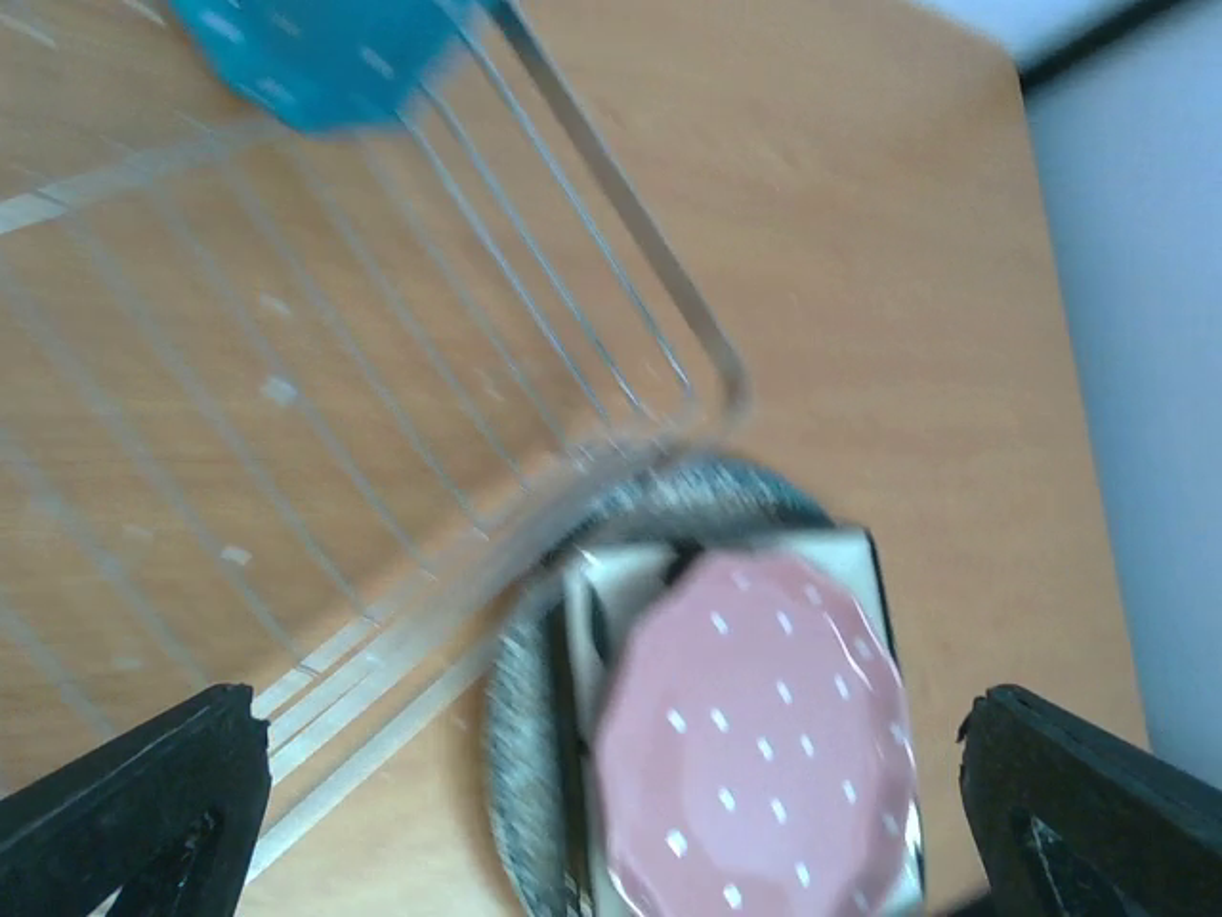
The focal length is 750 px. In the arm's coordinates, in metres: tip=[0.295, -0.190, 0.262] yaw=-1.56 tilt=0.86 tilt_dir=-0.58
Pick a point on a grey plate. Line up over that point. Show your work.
Grey plate: at (711, 501)
Spot straight below the gripper: (284, 675)
Gap right in the image ≈ 0.207 m
Gap up in the image ≈ 0.090 m
Image right, in the arm's axes = (cos(yaw), sin(yaw)) = (cos(-1.56), sin(-1.56)) = (0.011, -1.000)
Image up, in the arm's axes = (-sin(yaw), cos(yaw)) = (1.000, 0.011)
Move = gap right × image right + gap up × image up = 0.207 × (0.011, -1.000) + 0.090 × (1.000, 0.011) = (0.092, -0.206) m
New position = tip + move = (0.295, -0.190) + (0.092, -0.206) = (0.387, -0.396) m
Distance to move = √(0.092² + (-0.206)²) = 0.226 m
Lined up before moving (within 0.02 m)? 0.226 ≥ 0.02, so no
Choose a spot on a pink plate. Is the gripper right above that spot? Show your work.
Pink plate: at (753, 753)
Spot straight below the gripper: (284, 675)
Gap right in the image ≈ 0.209 m
Gap up in the image ≈ -0.038 m
Image right, in the arm's axes = (cos(yaw), sin(yaw)) = (cos(-1.56), sin(-1.56)) = (0.011, -1.000)
Image up, in the arm's axes = (-sin(yaw), cos(yaw)) = (1.000, 0.011)
Move = gap right × image right + gap up × image up = 0.209 × (0.011, -1.000) + (-0.038) × (1.000, 0.011) = (-0.036, -0.209) m
New position = tip + move = (0.295, -0.190) + (-0.036, -0.209) = (0.259, -0.399) m
Distance to move = √((-0.036)² + (-0.209)²) = 0.212 m
Lined up (within 0.02 m)? 0.212 ≥ 0.02, so no
